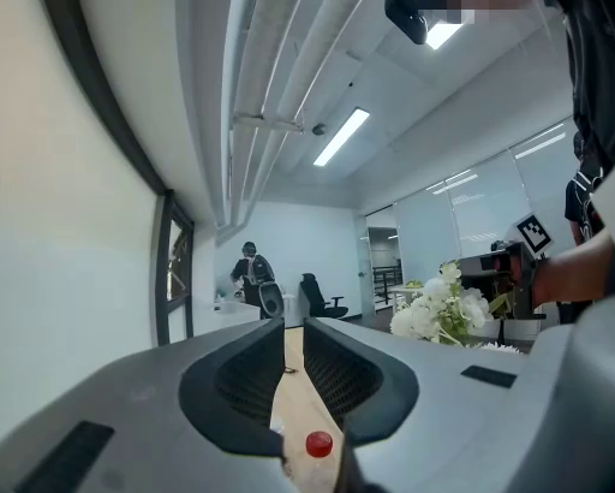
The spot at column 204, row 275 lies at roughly 184 centimeters from the camera.
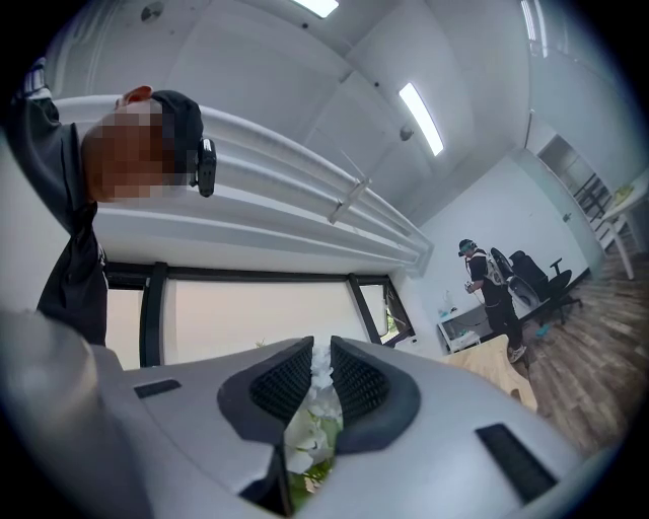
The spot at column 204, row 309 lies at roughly 75 centimeters from the camera.
